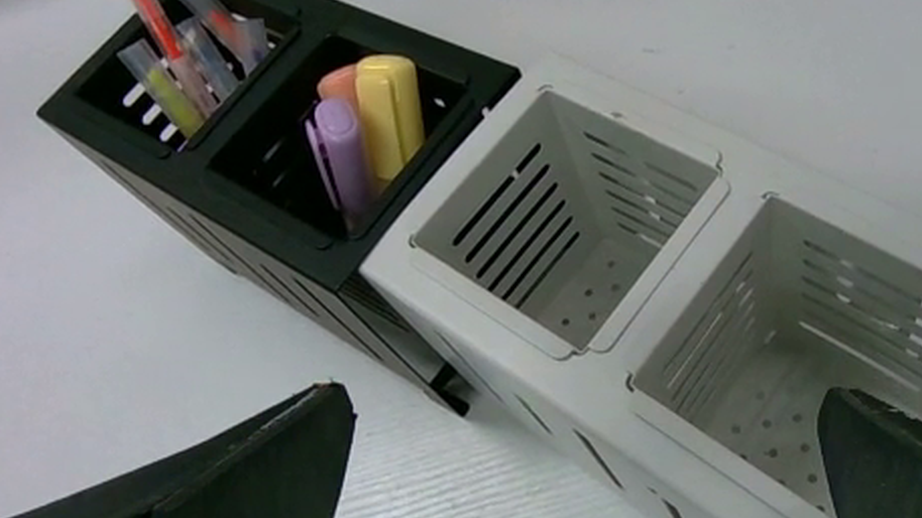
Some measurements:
Operator: Which is closer to the tips of the gripper's fingers, the yellow highlighter at [382, 75] or the white organizer at [729, 285]?
Robot: white organizer
Operator: The white organizer at [729, 285] stays put; if you carried the black organizer at [239, 190] there, would you move it right or left across the image?
Robot: right
Operator: On screen, relative to the black organizer at [239, 190], is the white organizer at [729, 285] up or down?
Robot: down
